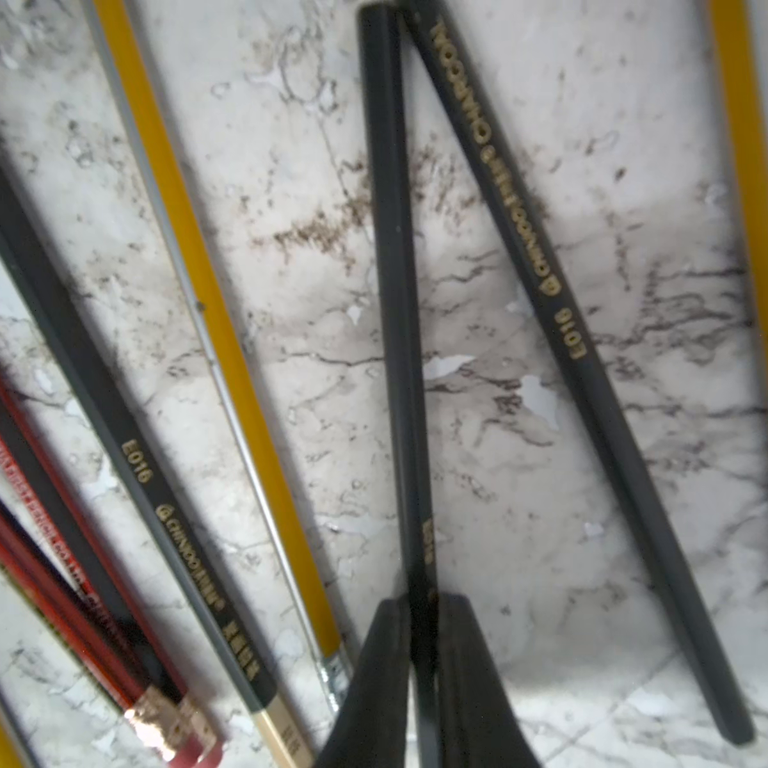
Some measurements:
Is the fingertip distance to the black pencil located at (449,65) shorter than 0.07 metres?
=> No
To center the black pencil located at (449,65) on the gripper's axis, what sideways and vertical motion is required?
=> 0.006 metres to the right; 0.100 metres up
